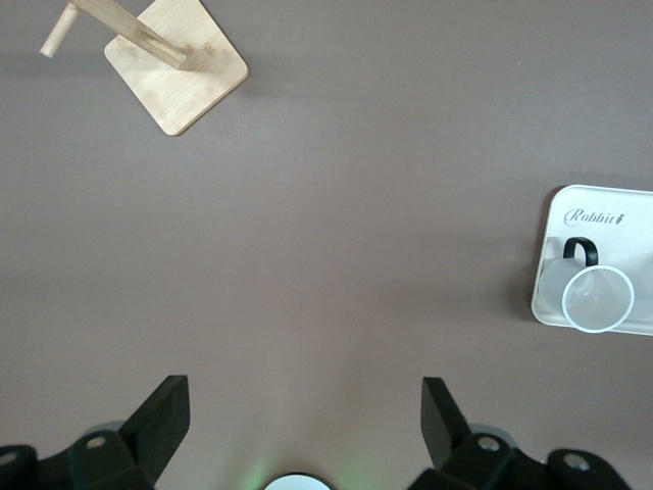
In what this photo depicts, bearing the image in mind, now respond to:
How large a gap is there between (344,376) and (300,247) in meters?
0.23

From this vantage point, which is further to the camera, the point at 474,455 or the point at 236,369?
the point at 236,369

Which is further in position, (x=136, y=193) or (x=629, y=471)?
(x=629, y=471)

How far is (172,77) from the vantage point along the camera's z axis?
58.3 centimetres

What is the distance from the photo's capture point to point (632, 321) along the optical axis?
625 millimetres

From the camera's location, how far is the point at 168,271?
0.65 metres

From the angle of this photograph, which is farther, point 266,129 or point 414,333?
point 414,333

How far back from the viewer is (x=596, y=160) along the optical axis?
0.59 m

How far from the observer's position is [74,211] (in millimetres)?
636

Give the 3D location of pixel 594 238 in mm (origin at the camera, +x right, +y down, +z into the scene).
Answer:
(408, -17, 605)

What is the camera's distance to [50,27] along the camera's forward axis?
589 millimetres

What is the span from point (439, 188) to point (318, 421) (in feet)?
1.44

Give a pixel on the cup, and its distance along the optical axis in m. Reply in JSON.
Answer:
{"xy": [598, 298], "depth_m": 0.611}

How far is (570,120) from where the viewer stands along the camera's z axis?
0.58m

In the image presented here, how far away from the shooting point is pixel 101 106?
1.984ft

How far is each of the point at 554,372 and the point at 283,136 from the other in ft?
1.91

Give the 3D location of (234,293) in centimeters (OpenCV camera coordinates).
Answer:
(-15.6, 7.2, 64.8)

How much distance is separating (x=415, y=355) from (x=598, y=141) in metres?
0.43
